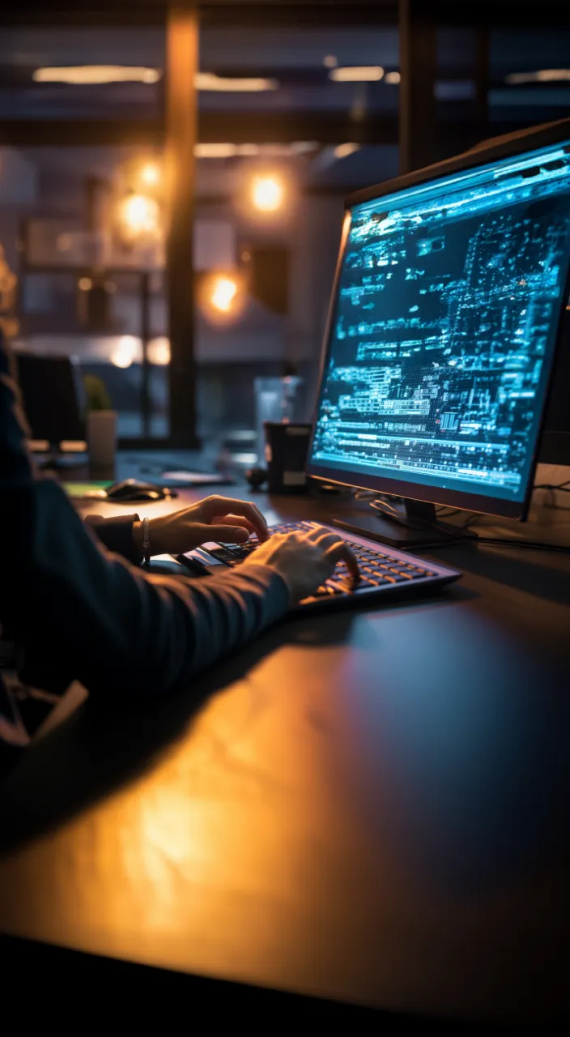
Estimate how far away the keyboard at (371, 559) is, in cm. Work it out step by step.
Endpoints: (178, 557), (460, 573)
True size: about 31.5 cm
Size in pixels = sqrt((460 - 178)^2 + (573 - 557)^2) = 282 px
Focal length: about 740 px
Distance from the camera = focal length * true size / size in pixels = 740 * 31.5 / 282 = 82.7 cm
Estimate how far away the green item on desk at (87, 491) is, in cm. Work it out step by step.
Endpoints: (62, 485), (112, 483)
True size: about 12.0 cm
Size in pixels = sqrt((112 - 62)^2 + (485 - 483)^2) = 50 px
Distance from the camera = focal length * true size / size in pixels = 740 * 12.0 / 50 = 177.6 cm
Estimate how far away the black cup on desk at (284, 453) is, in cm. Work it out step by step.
Endpoints: (287, 423), (284, 494)
True size: about 15.6 cm
Size in pixels = sqrt((287 - 284)^2 + (494 - 423)^2) = 71 px
Distance from the camera = focal length * true size / size in pixels = 740 * 15.6 / 71 = 162.6 cm
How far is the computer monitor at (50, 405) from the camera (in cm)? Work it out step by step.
Endpoints: (39, 355), (56, 446)
True size: about 33.0 cm
Size in pixels = sqrt((56 - 39)^2 + (446 - 355)^2) = 93 px
Distance from the camera = focal length * true size / size in pixels = 740 * 33.0 / 93 = 262.6 cm
